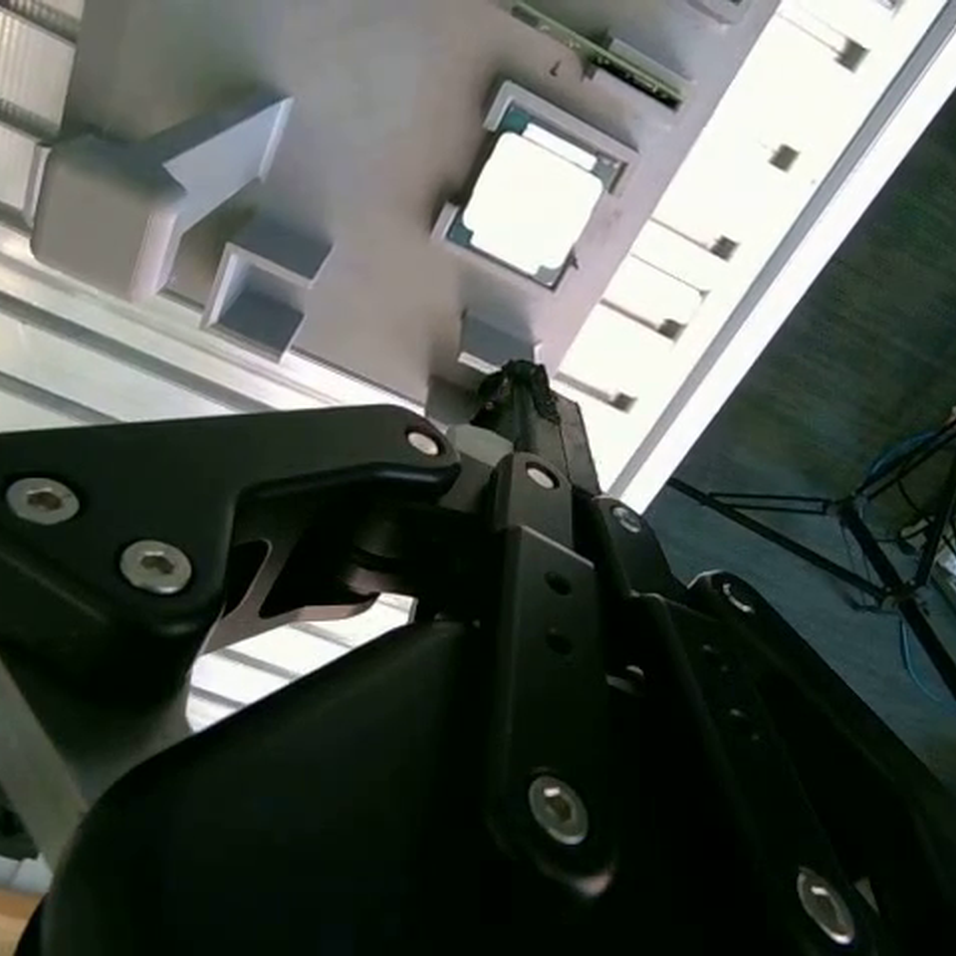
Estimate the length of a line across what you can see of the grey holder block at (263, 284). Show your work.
True size ≈ 4.9 cm
Edge pixels: (241, 341), (286, 228)
Size in pixels = √((286 - 241)² + (341 - 228)²) = 122 px
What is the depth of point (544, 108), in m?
0.279
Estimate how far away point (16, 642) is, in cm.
7.4
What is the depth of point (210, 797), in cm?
6.0
